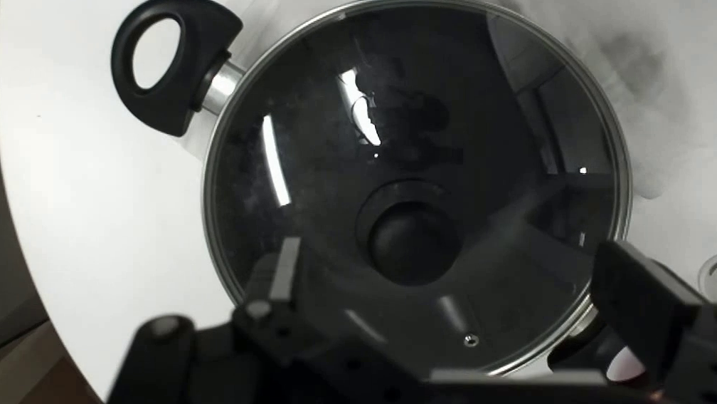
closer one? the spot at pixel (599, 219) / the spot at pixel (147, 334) the spot at pixel (147, 334)
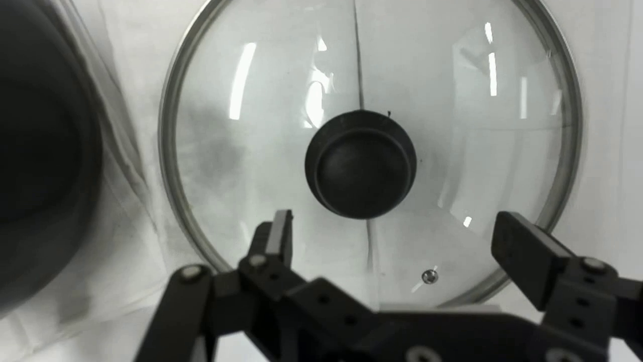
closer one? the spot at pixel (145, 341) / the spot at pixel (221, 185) the spot at pixel (145, 341)
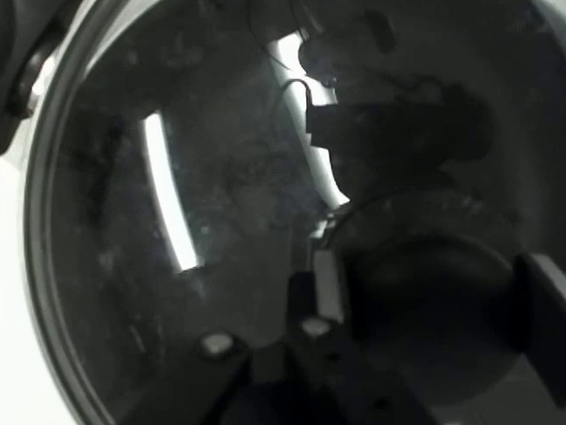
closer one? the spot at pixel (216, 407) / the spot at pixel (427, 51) the spot at pixel (216, 407)
